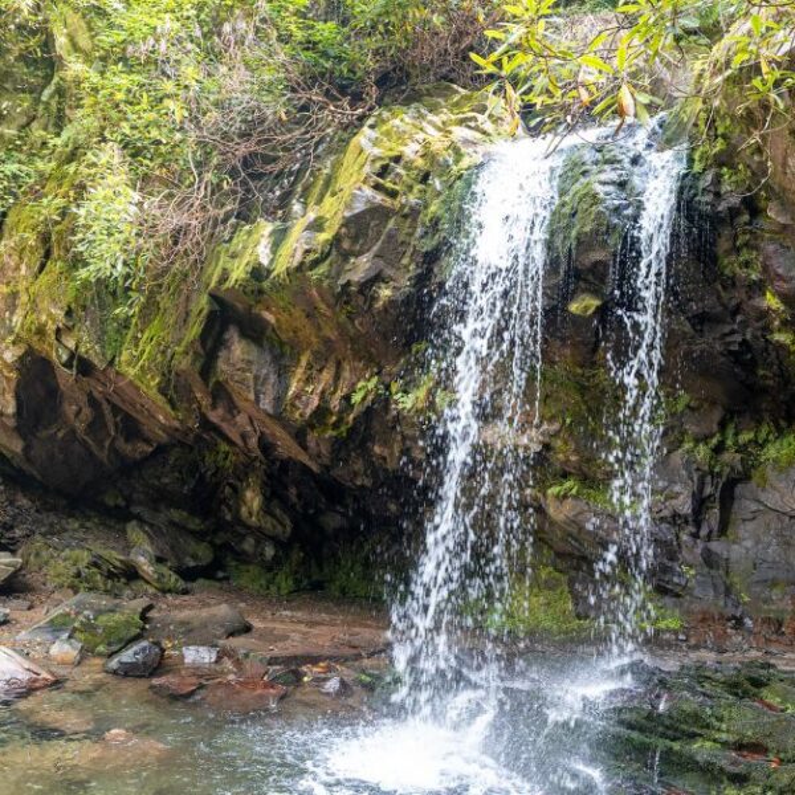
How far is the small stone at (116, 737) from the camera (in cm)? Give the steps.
Opposite edges: (103, 737), (134, 737)
Physical size ≈ 22.7 cm
Size in pixels = 134 − 103 = 31 px
Focal length ≈ 750 px
Depth = focal length × physical size / size in pixels = 750 × 22.7 / 31 = 549.2 cm
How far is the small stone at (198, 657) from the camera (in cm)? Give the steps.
Opposite edges: (182, 655), (218, 655)
Physical size ≈ 33.6 cm
Size in pixels = 218 − 182 = 36 px
Depth = focal length × physical size / size in pixels = 750 × 33.6 / 36 = 700.0 cm
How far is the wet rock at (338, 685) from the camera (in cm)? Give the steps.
Opposite edges: (320, 687), (351, 687)
Physical size ≈ 27.0 cm
Size in pixels = 351 − 320 = 31 px
Depth = focal length × physical size / size in pixels = 750 × 27.0 / 31 = 653.2 cm
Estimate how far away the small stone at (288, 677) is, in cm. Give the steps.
Opposite edges: (267, 675), (305, 675)
Physical size ≈ 33.9 cm
Size in pixels = 305 − 267 = 38 px
Depth = focal length × physical size / size in pixels = 750 × 33.9 / 38 = 669.1 cm
